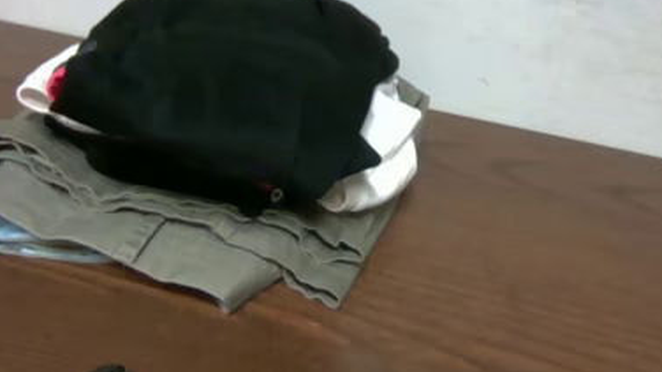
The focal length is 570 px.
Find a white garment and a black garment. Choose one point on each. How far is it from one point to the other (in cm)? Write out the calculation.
White garment: pixel (368, 189), depth ≈ 37.6 cm
Black garment: pixel (228, 69), depth ≈ 34.9 cm
Offset in the image plane ≈ 11.2 cm
Depth offset = 37.6 - 34.9 = 2.7 cm
Distance = √(offset in the image plane² + depth offset²) = √(11.2² + 2.7²) = 11.5 cm
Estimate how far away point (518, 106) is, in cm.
59.9
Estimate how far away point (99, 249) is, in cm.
31.3
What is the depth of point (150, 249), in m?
0.319
